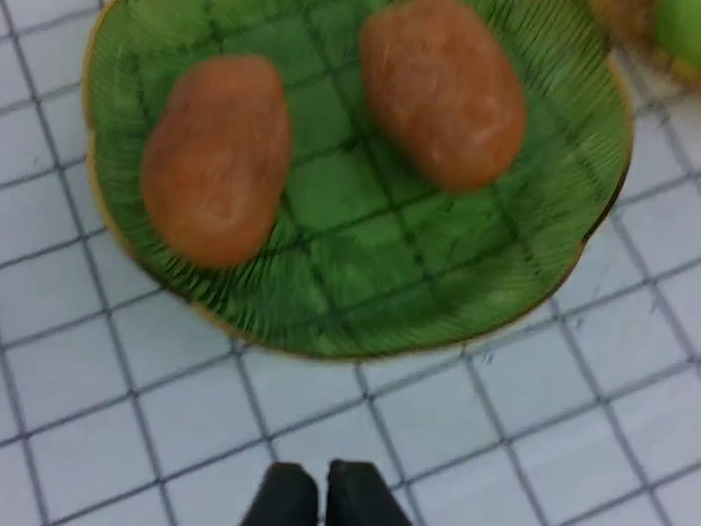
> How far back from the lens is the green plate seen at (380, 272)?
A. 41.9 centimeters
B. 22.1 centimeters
A
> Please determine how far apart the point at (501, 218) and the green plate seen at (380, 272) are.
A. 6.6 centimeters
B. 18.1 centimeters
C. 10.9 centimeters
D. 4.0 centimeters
A
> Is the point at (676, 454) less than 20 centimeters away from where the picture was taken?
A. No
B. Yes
A
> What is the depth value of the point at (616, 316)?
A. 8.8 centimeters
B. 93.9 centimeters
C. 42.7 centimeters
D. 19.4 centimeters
C
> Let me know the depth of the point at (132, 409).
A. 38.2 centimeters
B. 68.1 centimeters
A
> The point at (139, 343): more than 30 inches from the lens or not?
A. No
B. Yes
A
